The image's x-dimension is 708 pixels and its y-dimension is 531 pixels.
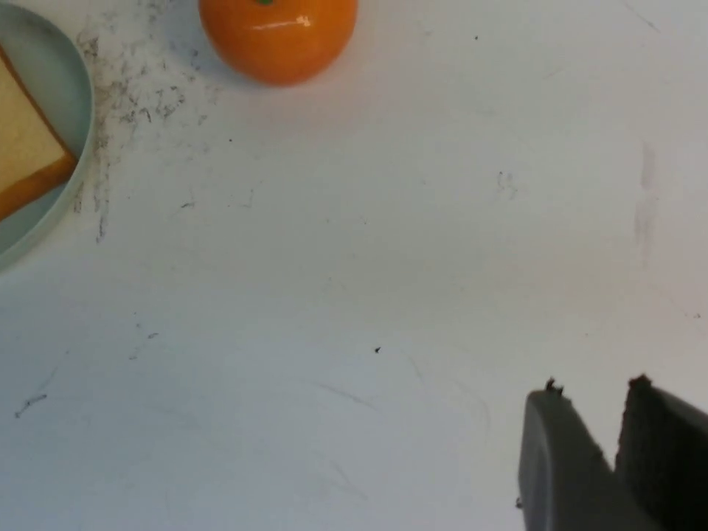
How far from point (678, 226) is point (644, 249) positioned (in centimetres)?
2.0

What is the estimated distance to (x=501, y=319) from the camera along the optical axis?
31.1 centimetres

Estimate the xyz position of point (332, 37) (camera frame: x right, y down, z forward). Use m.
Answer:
(-0.011, -0.115, 0.341)

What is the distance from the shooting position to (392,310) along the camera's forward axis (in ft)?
1.041

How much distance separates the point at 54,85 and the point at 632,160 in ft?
1.038

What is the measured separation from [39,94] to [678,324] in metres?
0.355

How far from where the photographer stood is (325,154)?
1.168 ft

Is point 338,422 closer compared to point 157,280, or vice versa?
point 338,422

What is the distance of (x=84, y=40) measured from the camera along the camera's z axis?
404 millimetres

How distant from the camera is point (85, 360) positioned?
12.62 inches

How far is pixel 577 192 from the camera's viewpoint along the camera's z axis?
334 mm

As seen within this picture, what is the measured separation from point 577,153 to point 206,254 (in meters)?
0.194

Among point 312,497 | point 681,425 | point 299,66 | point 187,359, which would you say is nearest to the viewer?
point 681,425

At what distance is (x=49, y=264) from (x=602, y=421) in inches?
10.92

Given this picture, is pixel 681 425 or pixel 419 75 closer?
pixel 681 425

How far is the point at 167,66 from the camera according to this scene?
15.35 inches

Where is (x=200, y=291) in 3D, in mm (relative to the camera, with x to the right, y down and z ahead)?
(-76, 13, 330)

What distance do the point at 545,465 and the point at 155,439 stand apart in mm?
248

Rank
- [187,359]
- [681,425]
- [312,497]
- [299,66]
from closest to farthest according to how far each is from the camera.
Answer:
[681,425] < [312,497] < [187,359] < [299,66]

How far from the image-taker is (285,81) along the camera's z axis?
358 millimetres

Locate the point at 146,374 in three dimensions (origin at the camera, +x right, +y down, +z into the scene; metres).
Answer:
(-0.099, 0.052, 0.315)

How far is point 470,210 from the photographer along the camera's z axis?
1.098ft

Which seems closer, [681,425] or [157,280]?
[681,425]
